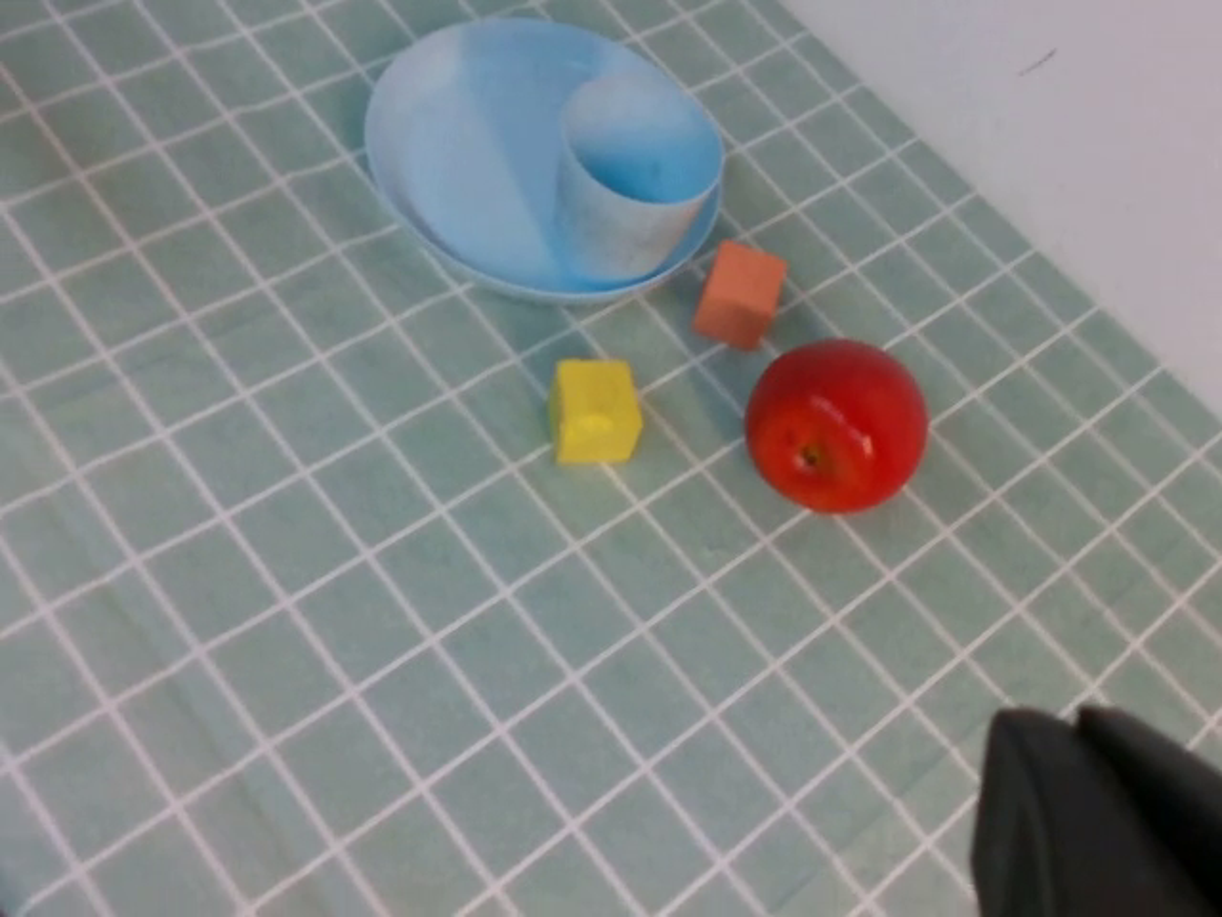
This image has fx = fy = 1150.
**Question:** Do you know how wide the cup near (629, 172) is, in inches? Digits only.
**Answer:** 3.1

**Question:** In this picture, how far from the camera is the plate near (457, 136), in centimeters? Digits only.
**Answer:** 61.7

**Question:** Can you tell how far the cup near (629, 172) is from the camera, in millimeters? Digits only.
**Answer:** 589

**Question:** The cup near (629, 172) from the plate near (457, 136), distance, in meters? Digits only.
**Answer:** 0.098

